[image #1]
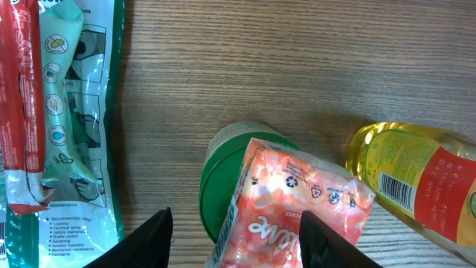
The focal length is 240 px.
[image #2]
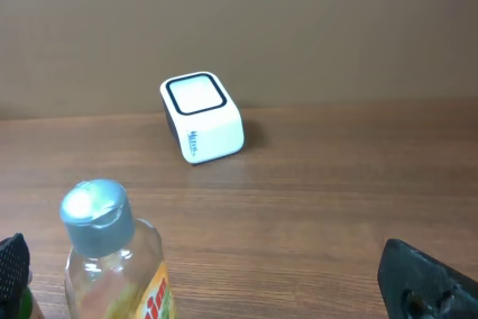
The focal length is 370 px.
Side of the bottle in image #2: left.
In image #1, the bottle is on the right.
